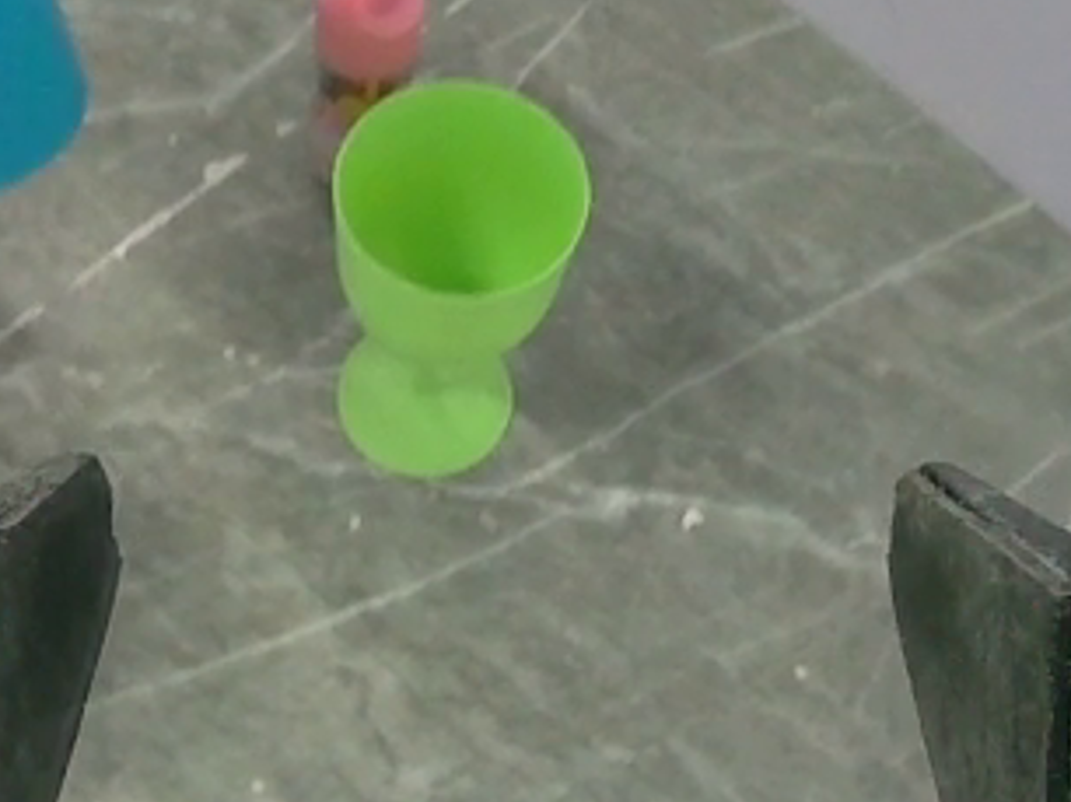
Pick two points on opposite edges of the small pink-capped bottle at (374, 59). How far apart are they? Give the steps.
True size ~ 3.9 cm
Edges: (318, 58), (419, 61)
Size in pixels = sqrt((419 - 318)**2 + (61 - 58)**2) = 101 px
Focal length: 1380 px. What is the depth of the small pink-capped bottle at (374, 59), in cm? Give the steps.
Depth = focal length * true size / size in pixels = 1380 * 3.9 / 101 = 53.3 cm
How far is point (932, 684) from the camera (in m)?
0.134
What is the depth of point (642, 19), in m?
0.703
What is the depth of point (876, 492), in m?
0.602
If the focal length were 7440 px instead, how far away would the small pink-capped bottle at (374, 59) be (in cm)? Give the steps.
Depth = focal length * true size / size in pixels = 7440 * 3.9 / 101 = 287.3 cm
